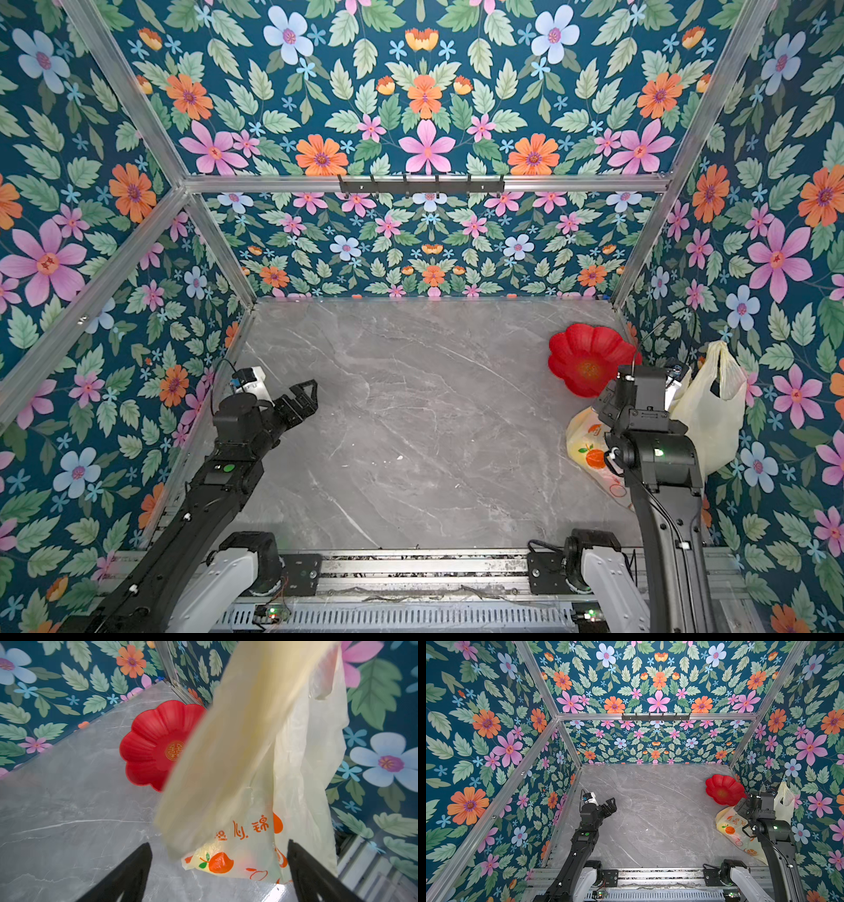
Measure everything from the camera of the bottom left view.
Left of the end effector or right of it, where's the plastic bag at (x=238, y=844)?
right
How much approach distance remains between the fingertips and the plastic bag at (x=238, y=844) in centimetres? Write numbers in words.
ten centimetres
